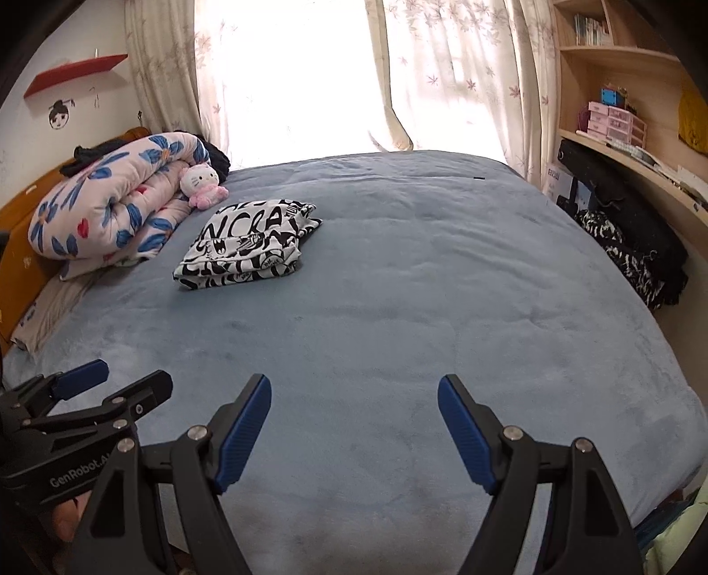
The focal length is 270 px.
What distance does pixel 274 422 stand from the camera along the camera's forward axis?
28.3cm

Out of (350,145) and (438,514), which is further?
(350,145)

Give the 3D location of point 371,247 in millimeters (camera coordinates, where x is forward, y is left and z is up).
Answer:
(584, -39, 87)

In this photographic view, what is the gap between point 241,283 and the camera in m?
0.533

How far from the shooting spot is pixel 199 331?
17.05 inches

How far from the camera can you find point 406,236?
60.5 cm

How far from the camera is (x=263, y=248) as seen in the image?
1.767 feet

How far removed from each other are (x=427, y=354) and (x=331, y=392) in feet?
0.464

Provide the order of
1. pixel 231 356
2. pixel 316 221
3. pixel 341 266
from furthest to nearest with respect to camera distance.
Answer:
pixel 316 221 > pixel 341 266 > pixel 231 356

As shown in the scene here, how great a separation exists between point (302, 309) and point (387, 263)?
0.638 ft

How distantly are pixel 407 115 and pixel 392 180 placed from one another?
1.769 ft

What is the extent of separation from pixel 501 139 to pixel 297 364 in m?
1.418

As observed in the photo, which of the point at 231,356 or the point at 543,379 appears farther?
the point at 231,356

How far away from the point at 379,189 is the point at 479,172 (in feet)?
1.515

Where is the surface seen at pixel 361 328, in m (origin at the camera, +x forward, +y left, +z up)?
(0.406, -0.011, -0.062)

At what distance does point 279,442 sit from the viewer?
261mm

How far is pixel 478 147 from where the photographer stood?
116.9 centimetres

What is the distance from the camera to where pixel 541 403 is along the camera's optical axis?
262mm

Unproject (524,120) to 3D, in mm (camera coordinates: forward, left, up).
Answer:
(969, -845, 853)

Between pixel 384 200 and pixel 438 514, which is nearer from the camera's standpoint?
pixel 438 514

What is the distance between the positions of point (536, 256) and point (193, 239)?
0.950 meters

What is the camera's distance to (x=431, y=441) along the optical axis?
0.243m

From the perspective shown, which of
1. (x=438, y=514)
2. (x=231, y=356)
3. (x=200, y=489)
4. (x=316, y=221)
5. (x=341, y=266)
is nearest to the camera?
(x=200, y=489)
